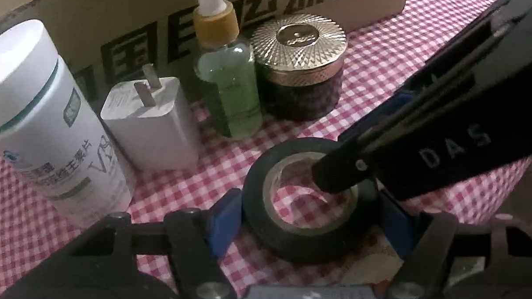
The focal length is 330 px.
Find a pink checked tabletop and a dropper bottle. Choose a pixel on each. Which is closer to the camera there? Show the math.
Pink checked tabletop: at (417, 30), depth ≈ 27.3 cm
Dropper bottle: at (225, 64), depth ≈ 15.5 cm
Compare the depths: 15.5 < 27.3
Answer: dropper bottle
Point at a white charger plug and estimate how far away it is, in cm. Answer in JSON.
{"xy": [154, 122], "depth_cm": 14.9}
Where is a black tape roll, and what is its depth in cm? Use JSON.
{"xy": [308, 206], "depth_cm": 16.7}
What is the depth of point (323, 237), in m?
0.139
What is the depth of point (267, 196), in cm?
15.0
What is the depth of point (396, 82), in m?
0.229
